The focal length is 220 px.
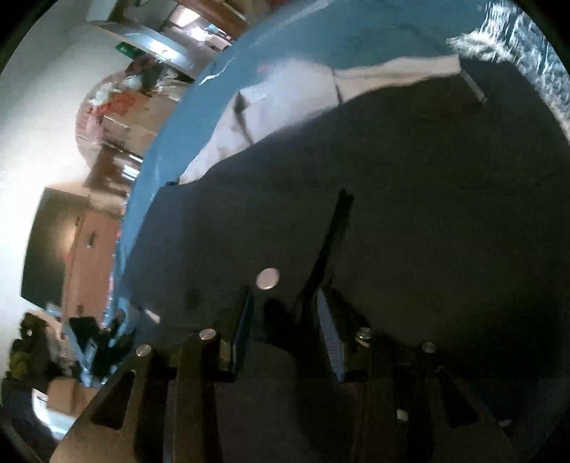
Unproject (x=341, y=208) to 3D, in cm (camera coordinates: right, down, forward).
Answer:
(3.3, -1.7, 12.3)

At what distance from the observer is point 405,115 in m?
0.112

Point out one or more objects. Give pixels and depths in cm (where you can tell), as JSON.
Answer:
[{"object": "trousers", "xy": [409, 185], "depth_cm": 10.3}, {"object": "metal button", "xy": [267, 278]}]

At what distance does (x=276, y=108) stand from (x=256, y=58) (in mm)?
264

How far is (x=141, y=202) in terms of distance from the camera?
0.487 metres

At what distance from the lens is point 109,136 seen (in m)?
1.165

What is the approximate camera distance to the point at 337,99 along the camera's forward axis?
14.8 cm

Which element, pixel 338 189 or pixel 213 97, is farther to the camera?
pixel 213 97

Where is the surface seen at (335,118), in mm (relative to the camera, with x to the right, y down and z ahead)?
(39, -90, 144)

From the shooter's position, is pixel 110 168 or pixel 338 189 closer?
pixel 338 189

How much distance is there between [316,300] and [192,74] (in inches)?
90.21

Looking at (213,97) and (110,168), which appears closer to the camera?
(213,97)

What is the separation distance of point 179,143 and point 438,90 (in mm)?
480

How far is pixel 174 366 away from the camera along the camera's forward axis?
0.065 m

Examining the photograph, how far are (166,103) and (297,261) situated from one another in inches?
73.24

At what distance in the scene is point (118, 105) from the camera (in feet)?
3.573

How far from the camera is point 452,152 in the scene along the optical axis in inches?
3.55

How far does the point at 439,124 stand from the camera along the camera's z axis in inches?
3.81
